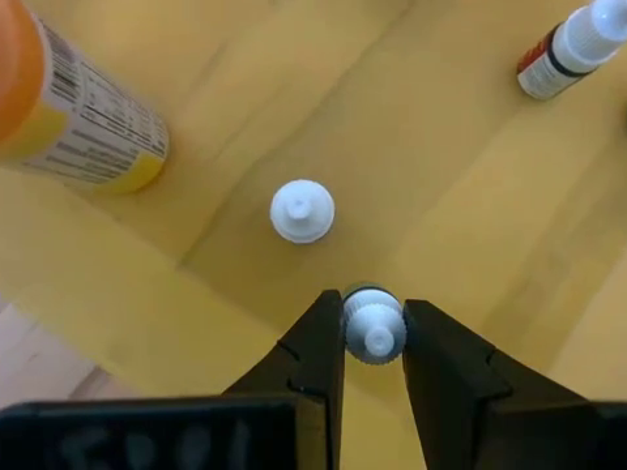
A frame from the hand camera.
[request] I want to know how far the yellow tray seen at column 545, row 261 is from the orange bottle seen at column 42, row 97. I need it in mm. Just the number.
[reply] 155
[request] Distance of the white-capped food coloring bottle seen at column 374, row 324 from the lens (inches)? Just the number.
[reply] 3.6
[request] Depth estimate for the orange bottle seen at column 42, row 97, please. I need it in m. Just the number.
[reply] 0.085
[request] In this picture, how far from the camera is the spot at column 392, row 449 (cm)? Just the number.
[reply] 14.8
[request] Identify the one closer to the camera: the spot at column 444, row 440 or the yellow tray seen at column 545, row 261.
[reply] spot at column 444, row 440
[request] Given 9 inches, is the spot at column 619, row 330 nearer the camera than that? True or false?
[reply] True.
